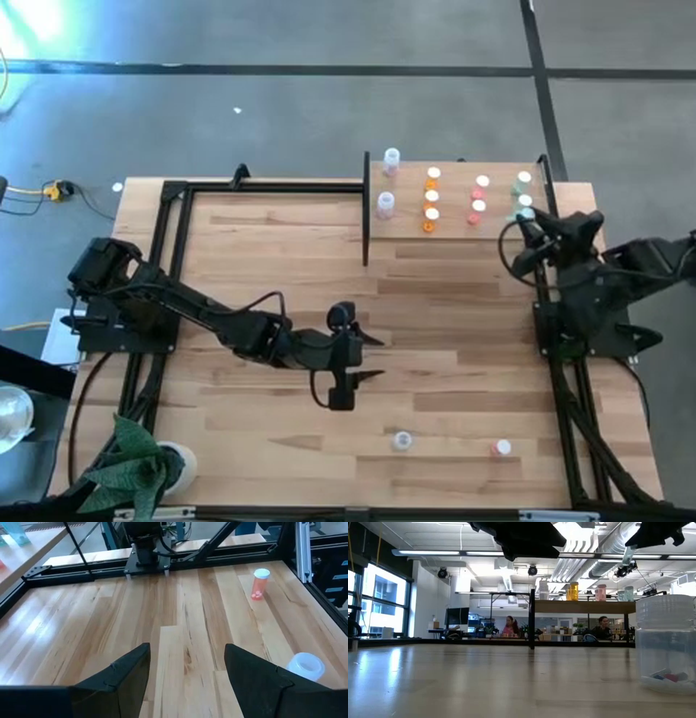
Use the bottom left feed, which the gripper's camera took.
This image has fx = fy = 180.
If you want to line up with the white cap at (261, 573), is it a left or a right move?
right

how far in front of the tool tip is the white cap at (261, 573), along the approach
about 26.2 cm

